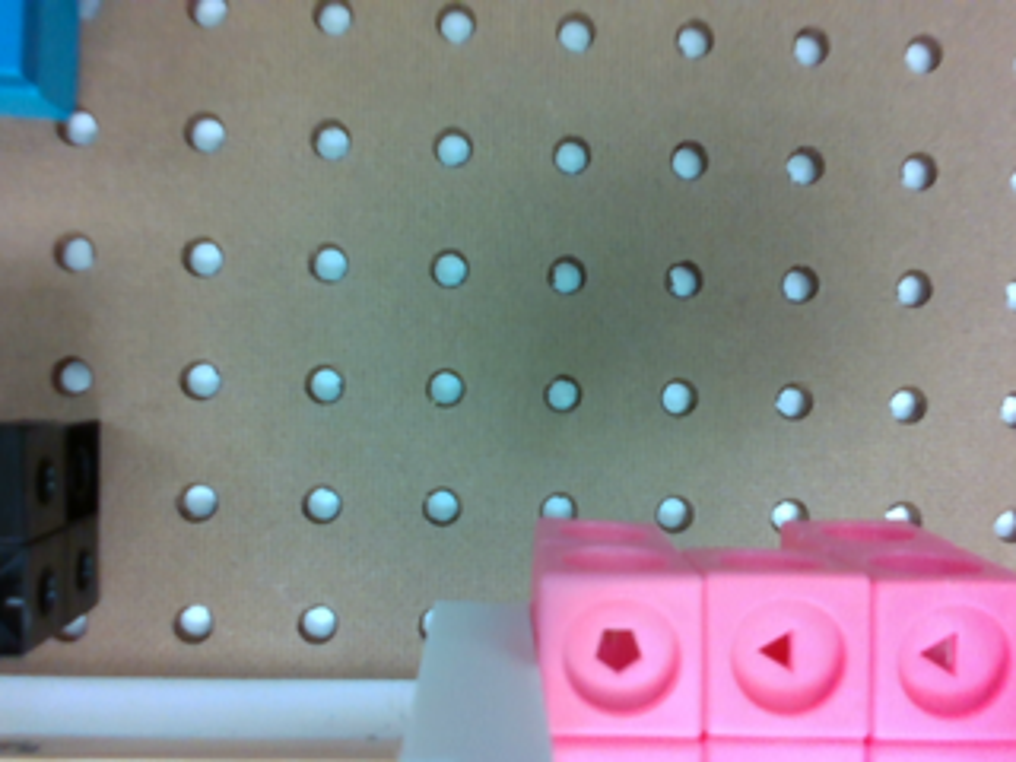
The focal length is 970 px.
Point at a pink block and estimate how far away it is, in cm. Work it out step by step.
Location: (788, 655)
Edges: (706, 644), (868, 644)
Span in pixels = 868 - 706 = 162 px
Physical span ≈ 1.9 cm
Depth = focal length · physical span / span in pixels = 970 · 1.9 / 162 = 11.4 cm
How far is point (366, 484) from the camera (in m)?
0.206
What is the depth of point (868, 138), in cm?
21.3
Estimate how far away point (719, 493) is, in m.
0.212
